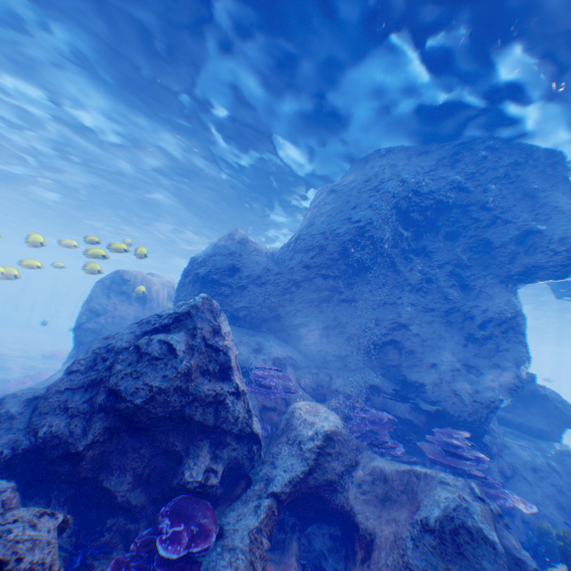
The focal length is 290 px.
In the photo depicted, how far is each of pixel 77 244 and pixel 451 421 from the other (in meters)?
15.4

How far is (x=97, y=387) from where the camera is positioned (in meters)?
4.45

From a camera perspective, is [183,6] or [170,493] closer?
[170,493]

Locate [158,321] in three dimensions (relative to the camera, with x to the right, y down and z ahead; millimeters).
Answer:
(-2432, 691, 5461)

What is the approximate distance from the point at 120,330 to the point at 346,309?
270 inches

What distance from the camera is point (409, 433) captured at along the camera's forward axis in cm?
807

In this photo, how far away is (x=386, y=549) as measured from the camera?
4250mm

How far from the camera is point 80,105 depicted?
12.2m

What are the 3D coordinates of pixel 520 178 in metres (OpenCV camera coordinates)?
(8.22, -3.73, 9.98)

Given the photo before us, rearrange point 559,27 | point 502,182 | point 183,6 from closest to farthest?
point 559,27, point 183,6, point 502,182

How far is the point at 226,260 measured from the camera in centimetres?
1024

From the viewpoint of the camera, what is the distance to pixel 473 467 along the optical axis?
21.1ft

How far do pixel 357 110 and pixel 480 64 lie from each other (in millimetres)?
3497

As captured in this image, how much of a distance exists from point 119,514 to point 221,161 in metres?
13.8

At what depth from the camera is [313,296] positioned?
10.1m

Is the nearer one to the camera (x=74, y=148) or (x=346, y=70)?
(x=346, y=70)

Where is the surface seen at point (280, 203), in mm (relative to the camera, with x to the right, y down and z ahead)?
(-298, -4964, 17359)

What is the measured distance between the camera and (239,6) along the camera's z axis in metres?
7.41

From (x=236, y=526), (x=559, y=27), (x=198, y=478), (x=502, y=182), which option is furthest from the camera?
(x=502, y=182)

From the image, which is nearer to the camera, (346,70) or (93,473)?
(93,473)

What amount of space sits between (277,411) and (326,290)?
171 inches

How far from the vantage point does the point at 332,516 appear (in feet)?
18.0

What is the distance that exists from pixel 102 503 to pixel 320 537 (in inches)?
167
